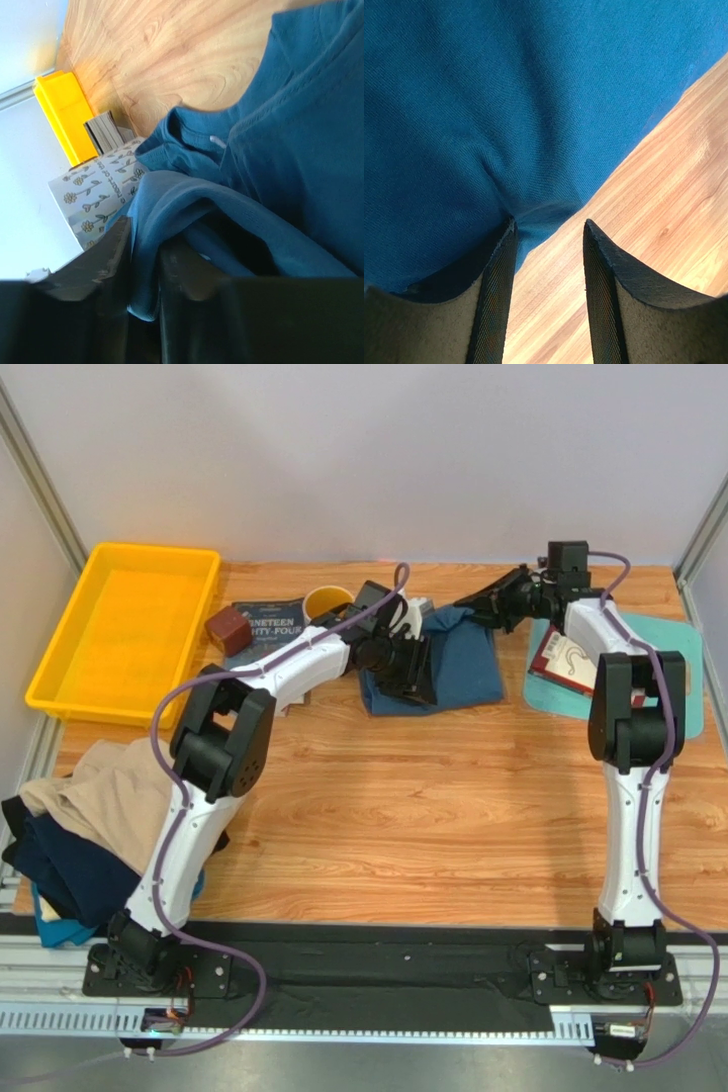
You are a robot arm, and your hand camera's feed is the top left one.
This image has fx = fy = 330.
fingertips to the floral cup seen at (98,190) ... 0.177 metres
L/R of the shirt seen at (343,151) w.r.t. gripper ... Right
